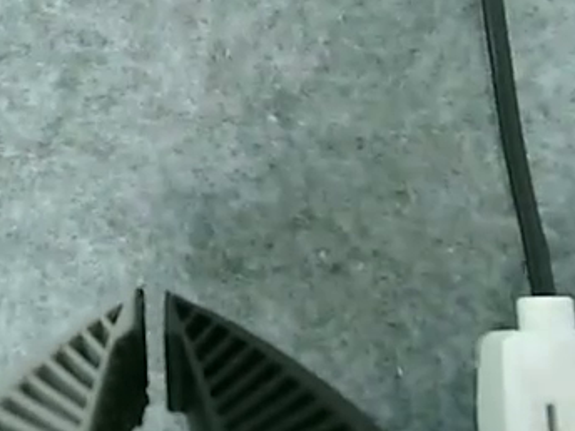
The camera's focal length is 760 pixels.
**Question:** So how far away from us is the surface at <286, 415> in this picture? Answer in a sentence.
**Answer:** From the lens, the surface at <286, 415> is about 9.8 centimetres away.

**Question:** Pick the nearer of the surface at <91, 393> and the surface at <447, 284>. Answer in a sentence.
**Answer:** From the camera's viewpoint, the closer of the surface at <91, 393> and the surface at <447, 284> is the surface at <91, 393>.

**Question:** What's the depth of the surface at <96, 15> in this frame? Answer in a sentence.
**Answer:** The z-distance from the camera to the surface at <96, 15> is 16.6 centimetres.

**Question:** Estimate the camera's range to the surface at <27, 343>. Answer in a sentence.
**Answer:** Measured from the camera, the surface at <27, 343> is 16.3 centimetres away.

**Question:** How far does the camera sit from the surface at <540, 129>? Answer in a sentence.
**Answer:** Relative to the camera, the surface at <540, 129> sits at a depth of 17.6 centimetres.

